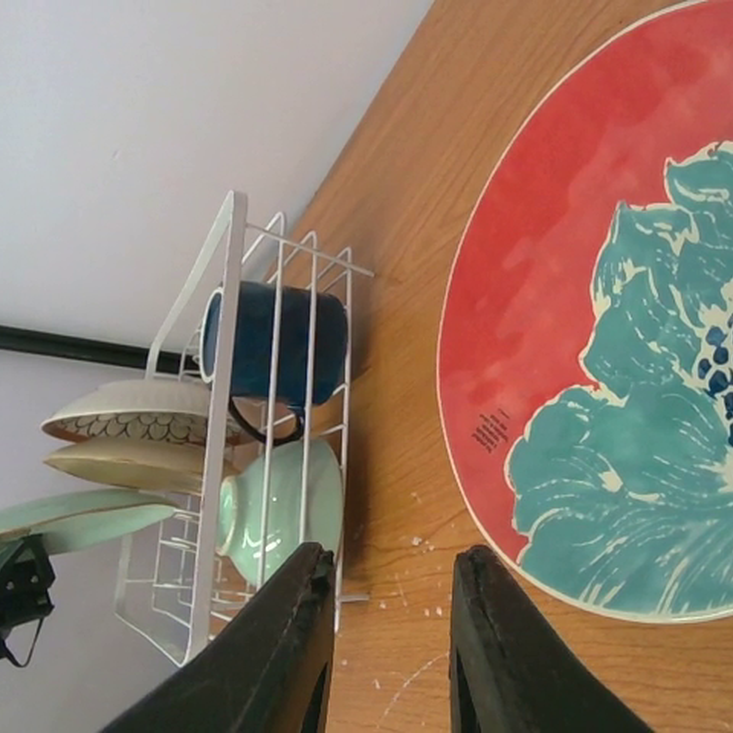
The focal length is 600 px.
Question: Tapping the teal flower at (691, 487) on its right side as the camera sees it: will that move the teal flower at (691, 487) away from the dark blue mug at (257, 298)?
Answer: no

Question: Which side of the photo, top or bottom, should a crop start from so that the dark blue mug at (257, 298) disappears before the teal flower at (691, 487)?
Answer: top

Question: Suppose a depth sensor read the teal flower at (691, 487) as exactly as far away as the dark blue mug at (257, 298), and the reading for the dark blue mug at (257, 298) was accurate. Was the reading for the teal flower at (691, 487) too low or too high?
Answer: too high

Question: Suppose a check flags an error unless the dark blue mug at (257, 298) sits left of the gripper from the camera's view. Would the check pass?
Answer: yes

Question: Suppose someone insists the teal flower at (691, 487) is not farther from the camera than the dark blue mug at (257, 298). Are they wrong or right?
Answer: right

